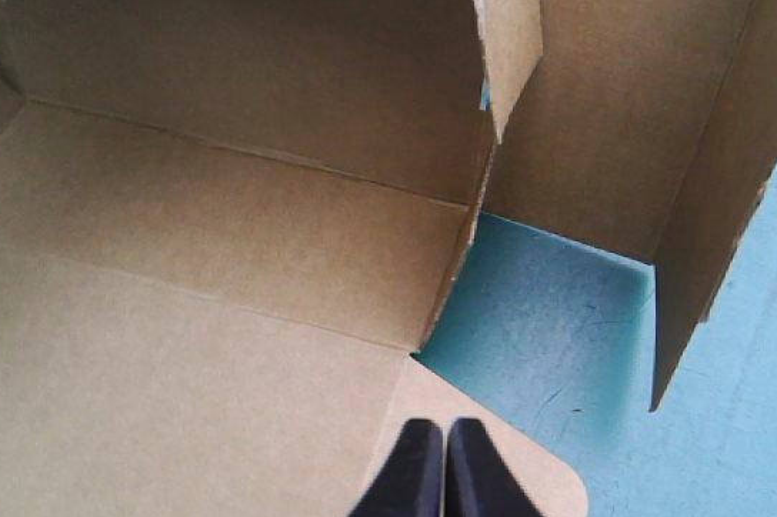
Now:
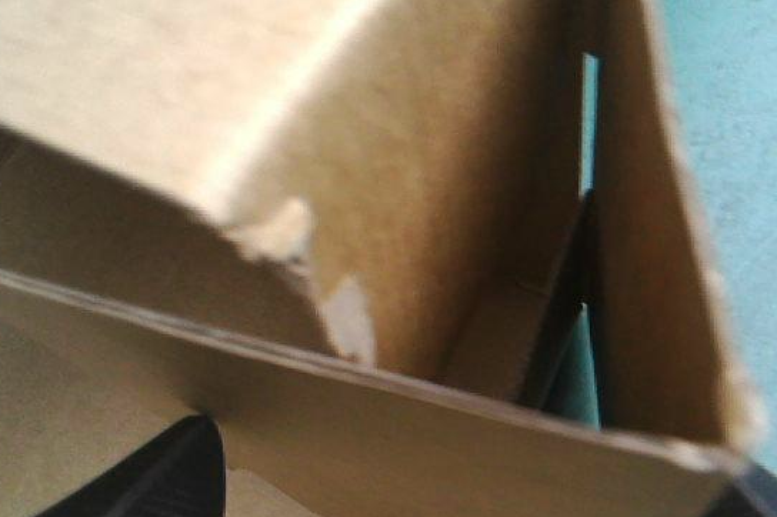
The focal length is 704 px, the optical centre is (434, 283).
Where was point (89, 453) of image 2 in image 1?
[121, 296]
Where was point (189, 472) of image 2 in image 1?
on the gripper
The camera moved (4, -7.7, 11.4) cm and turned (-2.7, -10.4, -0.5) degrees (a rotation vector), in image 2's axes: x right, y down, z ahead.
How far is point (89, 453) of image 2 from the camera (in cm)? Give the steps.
Same point in image 1: (121, 296)
Lens distortion: small
Corrected for the turn = (121, 296) rotated by (2.7, 10.4, 0.5) degrees = (264, 261)
Disparity in y = 261 - 453 = -192 px
Pixels from centre = 261 - 283 = -22 px
Depth = (focal length * move down - pixels from centre * move ahead) / disparity = (704 * (-7.7) - (-22) * 11.4) / (-192) = (-5420.8 - (-250.8)) / (-192) = -5170 / (-192) = 26.9 cm
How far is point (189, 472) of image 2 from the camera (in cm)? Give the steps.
Same point in image 1: it moves with the camera, so can't triangulate
Depth by eye: about 10.6 cm
